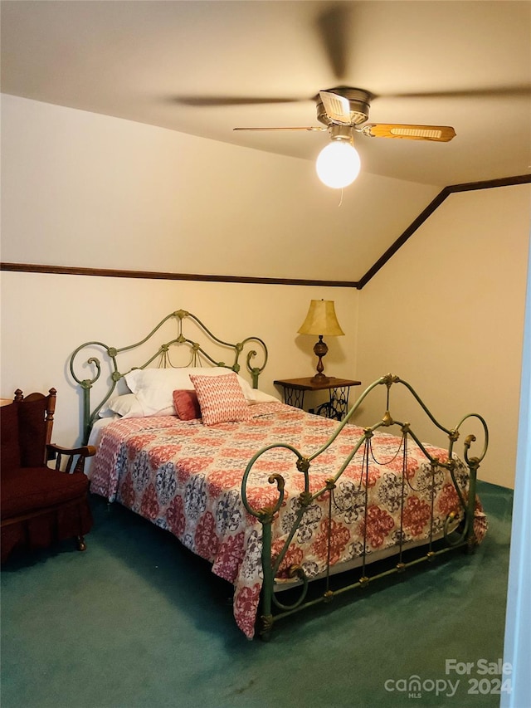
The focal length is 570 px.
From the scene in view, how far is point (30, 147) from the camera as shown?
3148 mm

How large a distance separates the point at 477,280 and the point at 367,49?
9.52ft

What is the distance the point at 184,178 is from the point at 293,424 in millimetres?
1820

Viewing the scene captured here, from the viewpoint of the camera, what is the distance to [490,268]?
4617 millimetres

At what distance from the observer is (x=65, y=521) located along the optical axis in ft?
10.5

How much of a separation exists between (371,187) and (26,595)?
3608 millimetres

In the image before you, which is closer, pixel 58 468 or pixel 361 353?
pixel 58 468

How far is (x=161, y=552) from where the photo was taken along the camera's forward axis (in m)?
3.32

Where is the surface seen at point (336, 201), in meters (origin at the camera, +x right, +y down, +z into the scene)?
(0.56, -1.20, 4.51)

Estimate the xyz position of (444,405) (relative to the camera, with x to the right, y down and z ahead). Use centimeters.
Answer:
(157, 45, 504)

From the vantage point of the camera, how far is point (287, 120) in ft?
10.3

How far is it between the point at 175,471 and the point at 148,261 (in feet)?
5.94

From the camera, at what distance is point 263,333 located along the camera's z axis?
5152 mm

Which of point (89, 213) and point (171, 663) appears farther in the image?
point (89, 213)

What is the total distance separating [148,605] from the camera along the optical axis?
2760mm

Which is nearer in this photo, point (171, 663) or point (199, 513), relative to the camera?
point (171, 663)

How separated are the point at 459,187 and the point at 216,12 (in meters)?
3.39

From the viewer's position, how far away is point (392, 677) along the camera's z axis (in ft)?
7.52

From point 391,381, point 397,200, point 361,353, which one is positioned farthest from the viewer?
point 361,353

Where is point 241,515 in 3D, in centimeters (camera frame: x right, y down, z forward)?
(-11, 73, 261)

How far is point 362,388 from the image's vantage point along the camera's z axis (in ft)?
19.4

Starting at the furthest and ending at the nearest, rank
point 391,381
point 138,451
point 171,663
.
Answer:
point 138,451 > point 391,381 > point 171,663

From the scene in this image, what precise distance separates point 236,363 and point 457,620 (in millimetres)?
2797
